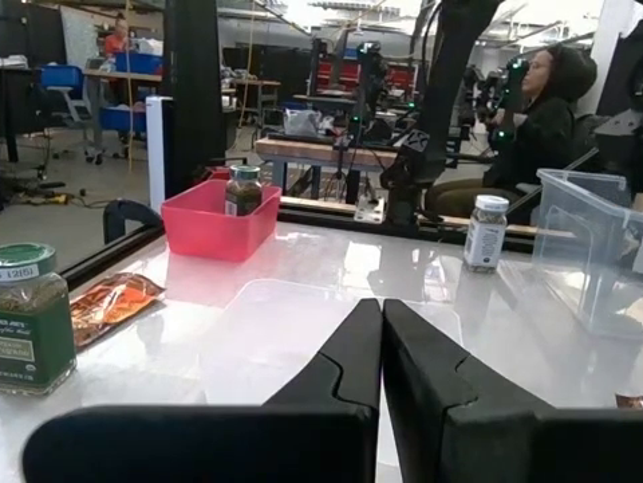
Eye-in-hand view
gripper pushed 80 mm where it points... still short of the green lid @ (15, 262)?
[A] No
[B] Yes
[B] Yes

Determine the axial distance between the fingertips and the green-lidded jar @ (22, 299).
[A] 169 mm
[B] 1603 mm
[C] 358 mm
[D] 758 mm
[A] 169 mm

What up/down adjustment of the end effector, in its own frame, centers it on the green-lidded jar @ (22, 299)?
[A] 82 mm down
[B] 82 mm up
[A] 82 mm down

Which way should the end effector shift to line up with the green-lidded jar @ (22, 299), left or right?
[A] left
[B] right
[A] left

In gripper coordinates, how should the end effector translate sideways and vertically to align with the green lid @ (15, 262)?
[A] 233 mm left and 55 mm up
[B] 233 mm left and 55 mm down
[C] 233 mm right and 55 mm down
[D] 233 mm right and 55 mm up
[B] 233 mm left and 55 mm down

